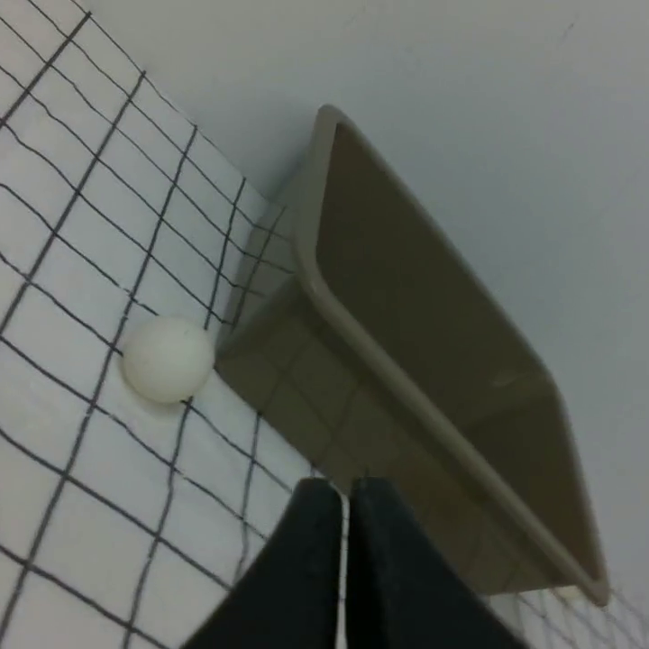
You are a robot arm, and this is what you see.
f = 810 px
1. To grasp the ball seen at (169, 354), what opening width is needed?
38 millimeters
